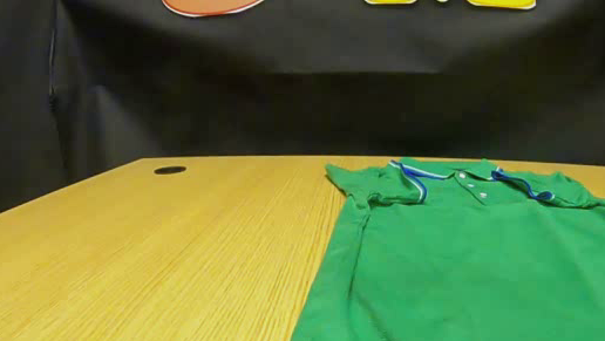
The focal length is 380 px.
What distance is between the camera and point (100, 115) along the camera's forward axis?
78.6 cm

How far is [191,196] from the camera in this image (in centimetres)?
45.8

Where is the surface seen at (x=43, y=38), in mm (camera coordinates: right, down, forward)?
(-624, -389, 701)

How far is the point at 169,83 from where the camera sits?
0.757m

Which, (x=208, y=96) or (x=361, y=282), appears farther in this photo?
(x=208, y=96)

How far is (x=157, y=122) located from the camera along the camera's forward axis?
2.559 ft

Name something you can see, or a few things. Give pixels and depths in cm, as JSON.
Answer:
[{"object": "green polo shirt", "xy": [518, 298], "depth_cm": 20.3}, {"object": "wooden table", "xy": [73, 298], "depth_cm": 22.1}]

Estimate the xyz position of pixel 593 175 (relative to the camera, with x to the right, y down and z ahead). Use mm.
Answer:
(506, -11, 515)

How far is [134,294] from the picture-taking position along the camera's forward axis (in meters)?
0.231

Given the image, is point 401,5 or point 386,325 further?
point 401,5

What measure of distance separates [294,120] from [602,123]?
66.8 centimetres

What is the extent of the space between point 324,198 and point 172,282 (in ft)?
0.739

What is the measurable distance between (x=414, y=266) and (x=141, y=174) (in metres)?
0.498

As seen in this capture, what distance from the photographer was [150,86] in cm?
76.2

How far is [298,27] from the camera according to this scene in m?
0.694

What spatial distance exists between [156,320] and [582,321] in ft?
0.874

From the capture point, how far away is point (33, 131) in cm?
71.0

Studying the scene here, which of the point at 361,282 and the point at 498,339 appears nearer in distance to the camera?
the point at 498,339
